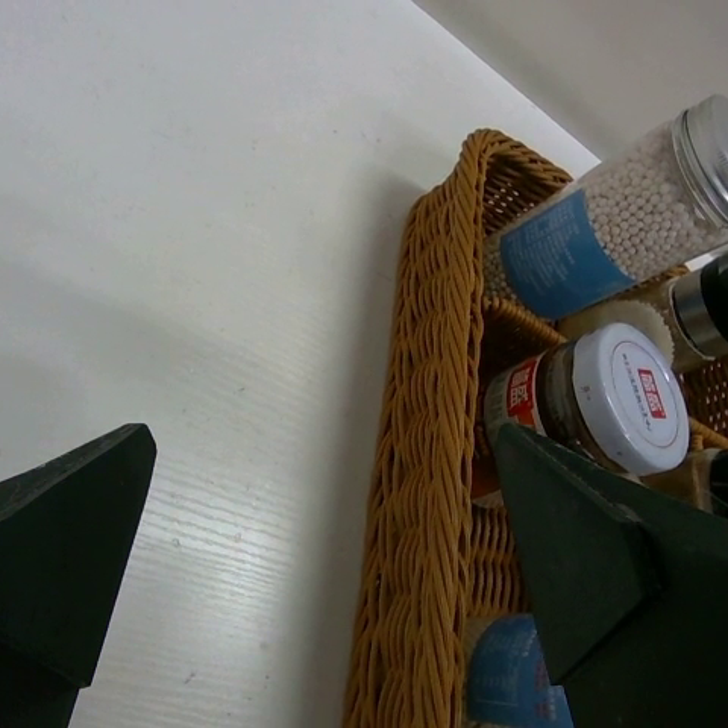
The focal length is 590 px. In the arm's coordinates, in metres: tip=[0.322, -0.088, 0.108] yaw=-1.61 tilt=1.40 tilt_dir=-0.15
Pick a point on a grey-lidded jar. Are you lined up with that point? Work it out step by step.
Grey-lidded jar: at (693, 185)
Where the gripper would land if it went straight down: (184, 515)
Error right in the picture ~ 0.136 m
Error up in the picture ~ 0.118 m
Picture right, in the arm's axes = (cos(yaw), sin(yaw)) = (cos(-1.61), sin(-1.61)) = (-0.039, -0.999)
Picture up, in the arm's axes = (-sin(yaw), cos(yaw)) = (0.999, -0.039)
Move = error right * picture right + error up * picture up = 0.136 * (-0.039, -0.999) + 0.118 * (0.999, -0.039) = (0.113, -0.140) m
Goal = tip + move = (0.322, -0.088) + (0.113, -0.140) = (0.435, -0.228) m
Distance to move = sqrt(0.113**2 + (-0.140)**2) = 0.180 m
Lined up (within 0.02 m)? 0.180 >= 0.02, so no
